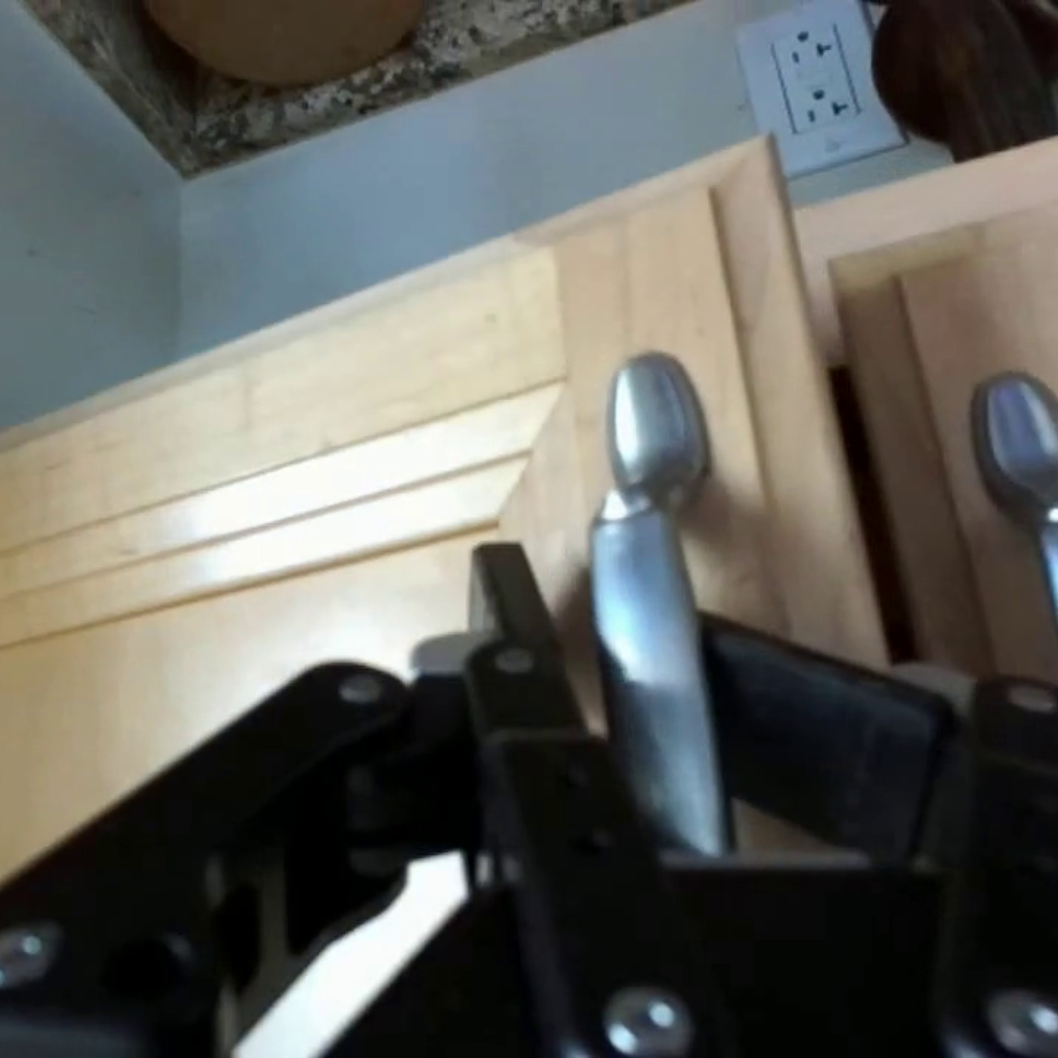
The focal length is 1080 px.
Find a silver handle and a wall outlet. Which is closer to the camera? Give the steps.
Silver handle: at (648, 619), depth: about 14.7 cm
Wall outlet: at (817, 80), depth: about 60.5 cm
Comparison: 14.7 < 60.5
Answer: silver handle
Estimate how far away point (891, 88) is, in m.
0.562
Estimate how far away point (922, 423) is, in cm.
19.6
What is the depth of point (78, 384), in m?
0.616
